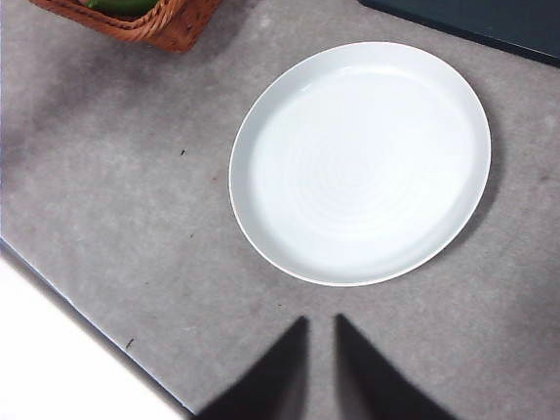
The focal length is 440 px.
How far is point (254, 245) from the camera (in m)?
0.308
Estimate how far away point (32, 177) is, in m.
0.420
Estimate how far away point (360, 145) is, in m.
0.327
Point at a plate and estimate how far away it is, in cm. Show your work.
Pixel: (360, 162)
Edge pixels: (265, 259), (454, 69)
Size in the image = √((454 − 265)² + (259 − 69)²) = 268 px
Real size ≈ 18.6 cm
Depth = focal length × real size / size in the image = 440 × 18.6 / 268 = 30.5 cm
